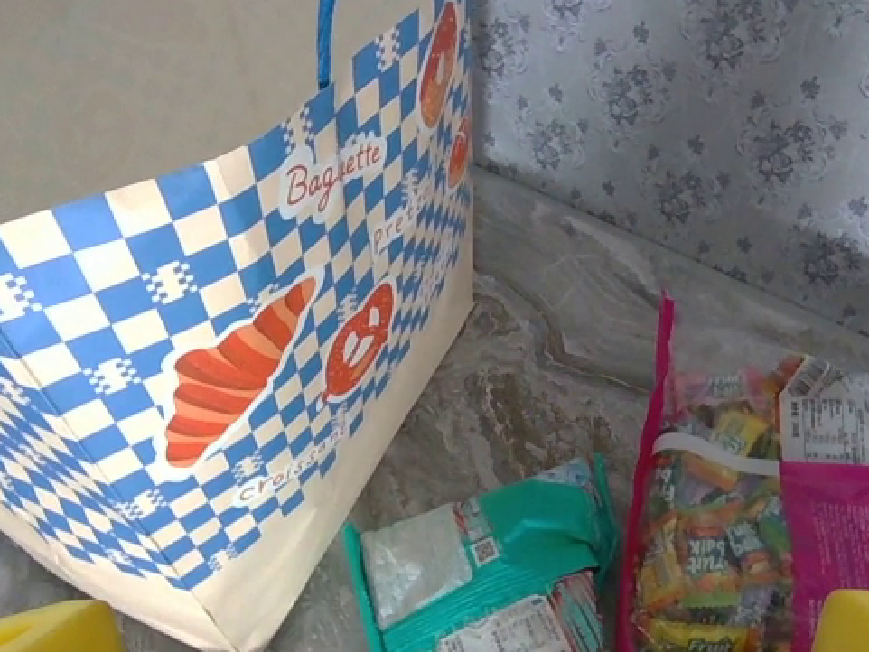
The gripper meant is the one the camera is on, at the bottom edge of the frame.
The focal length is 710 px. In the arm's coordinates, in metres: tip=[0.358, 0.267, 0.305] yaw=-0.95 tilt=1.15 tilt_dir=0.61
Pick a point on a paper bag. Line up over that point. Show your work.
Paper bag: at (156, 327)
Going straight down, the gripper lands: below the picture
Error right in the picture ≈ -0.081 m
Error up in the picture ≈ 0.098 m
Picture right, in the arm's axes = (cos(yaw), sin(yaw)) = (cos(-0.95), sin(-0.95)) = (0.582, -0.813)
Picture up, in the arm's axes = (-sin(yaw), cos(yaw)) = (0.813, 0.582)
Move = error right × picture right + error up × picture up = -0.081 × (0.582, -0.813) + 0.098 × (0.813, 0.582) = (0.033, 0.123) m
Goal = tip + move = (0.358, 0.267) + (0.033, 0.123) = (0.391, 0.390) m
Distance to move = √(0.033² + 0.123²) = 0.127 m
Lined up already (within 0.02 m)? 0.127 ≥ 0.02, so no
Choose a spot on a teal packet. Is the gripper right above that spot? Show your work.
Teal packet: at (488, 625)
Going straight down, the gripper lands: below the picture
Error right in the picture ≈ 0.012 m
Error up in the picture ≈ 0.087 m
Picture right, in the arm's axes = (cos(yaw), sin(yaw)) = (cos(-0.95), sin(-0.95)) = (0.582, -0.813)
Picture up, in the arm's axes = (-sin(yaw), cos(yaw)) = (0.813, 0.582)
Move = error right × picture right + error up × picture up = 0.012 × (0.582, -0.813) + 0.087 × (0.813, 0.582) = (0.078, 0.041) m
Goal = tip + move = (0.358, 0.267) + (0.078, 0.041) = (0.436, 0.308) m
Distance to move = √(0.078² + 0.041²) = 0.088 m
Lined up (within 0.02 m)? 0.088 ≥ 0.02, so no
